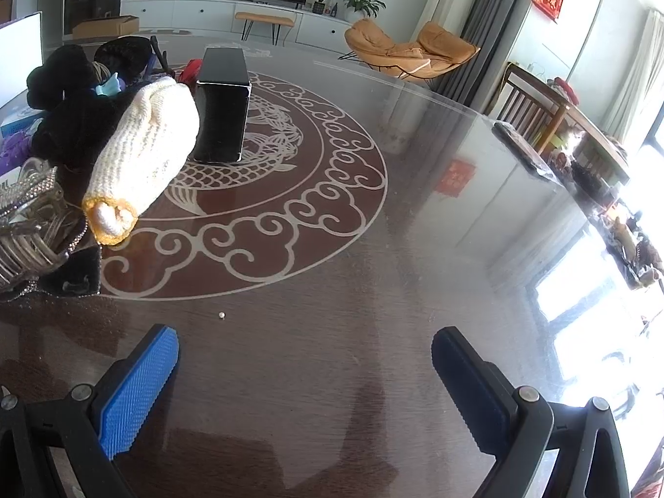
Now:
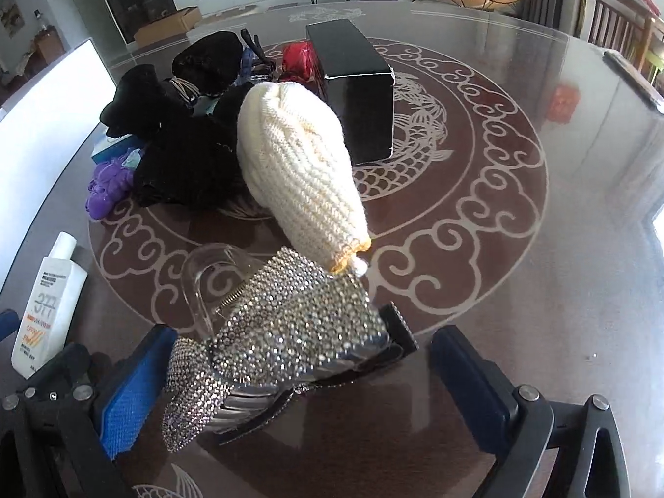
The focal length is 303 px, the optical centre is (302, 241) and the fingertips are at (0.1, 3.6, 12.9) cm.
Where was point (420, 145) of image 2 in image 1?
[268, 158]
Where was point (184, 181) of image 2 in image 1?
[70, 142]
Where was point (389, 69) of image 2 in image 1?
[247, 89]
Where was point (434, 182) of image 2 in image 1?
[270, 185]
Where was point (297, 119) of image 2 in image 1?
[153, 107]
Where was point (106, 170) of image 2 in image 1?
[12, 137]
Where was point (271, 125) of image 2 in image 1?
[134, 107]
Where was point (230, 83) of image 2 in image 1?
[135, 76]
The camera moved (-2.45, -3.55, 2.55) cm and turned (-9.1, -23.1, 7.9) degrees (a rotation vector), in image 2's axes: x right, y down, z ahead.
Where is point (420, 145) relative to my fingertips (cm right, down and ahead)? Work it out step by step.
Match in image 1: (268, 158)
Lens distortion: too large to triangulate
Estimated depth ≈ 17.1 cm
Right of the camera ≈ 7.3 cm
Down from the camera ≈ -5.9 cm
Offset = (right, down, depth) − fingertips = (7.3, -5.9, 17.1) − (0.1, 3.6, 12.9) = (7.2, -9.5, 4.2) cm
Would the fingertips close on that exact spot? no
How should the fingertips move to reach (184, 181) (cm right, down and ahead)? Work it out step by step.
Match in image 1: (70, 142)
Lens distortion: too large to triangulate
Estimated depth ≈ 13.2 cm
Right of the camera ≈ -5.5 cm
Down from the camera ≈ -2.8 cm
Offset = (right, down, depth) − fingertips = (-5.5, -2.8, 13.2) − (0.1, 3.6, 12.9) = (-5.6, -6.4, 0.3) cm
Would the fingertips close on that exact spot? no
